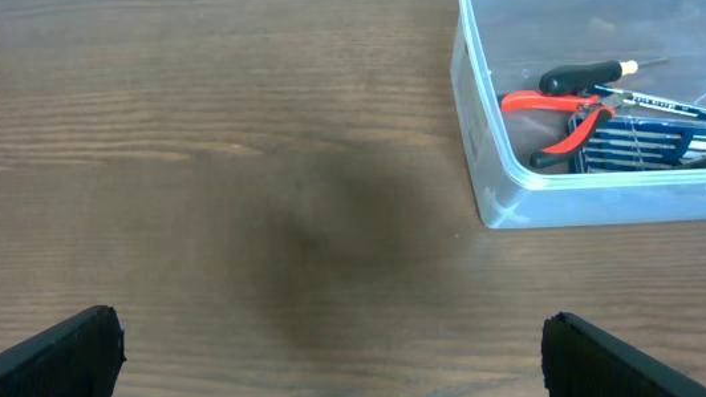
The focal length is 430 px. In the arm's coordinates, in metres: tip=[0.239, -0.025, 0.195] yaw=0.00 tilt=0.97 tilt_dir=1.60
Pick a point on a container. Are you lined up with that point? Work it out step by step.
Container: at (641, 7)
Spot straight below the gripper: (342, 390)
Gap right in the picture ≈ 0.246 m
Gap up in the picture ≈ 0.282 m
Picture right, in the arm's axes = (cos(yaw), sin(yaw)) = (cos(0.00), sin(0.00)) = (1.000, 0.000)
Picture up, in the arm's axes = (-sin(yaw), cos(yaw)) = (0.000, 1.000)
Move = gap right × picture right + gap up × picture up = 0.246 × (1.000, 0.000) + 0.282 × (0.000, 1.000) = (0.246, 0.282) m
Target = tip + move = (0.239, -0.025) + (0.246, 0.282) = (0.485, 0.257) m
Distance to move = √(0.246² + 0.282²) = 0.374 m
Lined up (within 0.02 m)? 0.374 ≥ 0.02, so no
